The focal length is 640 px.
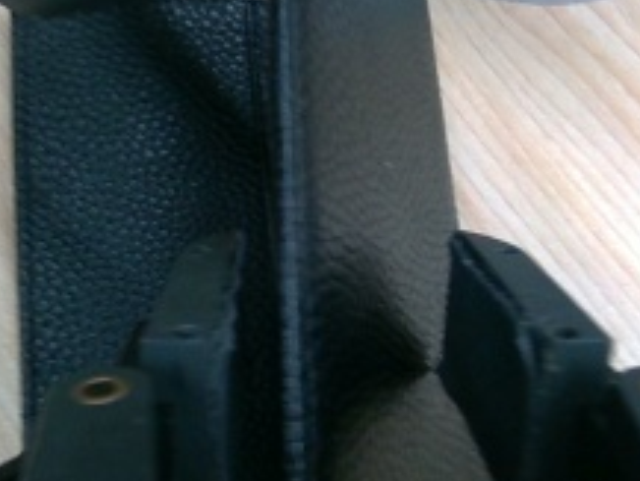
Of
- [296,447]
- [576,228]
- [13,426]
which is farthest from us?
[576,228]

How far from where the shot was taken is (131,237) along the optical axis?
13.4 centimetres

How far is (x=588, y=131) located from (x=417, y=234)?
0.111 m

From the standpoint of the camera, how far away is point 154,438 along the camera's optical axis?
0.194 feet

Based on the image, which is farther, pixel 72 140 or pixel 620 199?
pixel 620 199

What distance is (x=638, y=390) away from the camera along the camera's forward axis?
6.6 cm

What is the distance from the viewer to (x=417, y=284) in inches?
3.85

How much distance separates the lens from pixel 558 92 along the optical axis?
19.1 cm

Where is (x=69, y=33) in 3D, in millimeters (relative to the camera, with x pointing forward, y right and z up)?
(144, -57, 47)

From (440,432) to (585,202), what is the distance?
0.385 feet

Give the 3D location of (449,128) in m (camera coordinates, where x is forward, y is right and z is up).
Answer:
(0.176, 0.035, 0.031)

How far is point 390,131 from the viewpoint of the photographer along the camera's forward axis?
102 millimetres

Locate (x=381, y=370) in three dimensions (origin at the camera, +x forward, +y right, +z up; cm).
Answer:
(8.2, 0.8, -1.6)

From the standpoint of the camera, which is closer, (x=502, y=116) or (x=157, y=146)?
(x=157, y=146)

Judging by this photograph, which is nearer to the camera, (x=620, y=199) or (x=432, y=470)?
(x=432, y=470)

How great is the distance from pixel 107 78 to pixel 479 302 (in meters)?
0.102

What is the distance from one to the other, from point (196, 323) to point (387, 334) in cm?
2.6

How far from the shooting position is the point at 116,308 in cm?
12.4

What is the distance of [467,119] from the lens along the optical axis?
179mm

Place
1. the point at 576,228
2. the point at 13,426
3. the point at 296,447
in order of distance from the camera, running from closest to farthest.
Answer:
the point at 296,447 < the point at 13,426 < the point at 576,228

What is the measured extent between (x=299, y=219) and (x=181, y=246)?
6.7cm

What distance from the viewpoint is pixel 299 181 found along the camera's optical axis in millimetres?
75
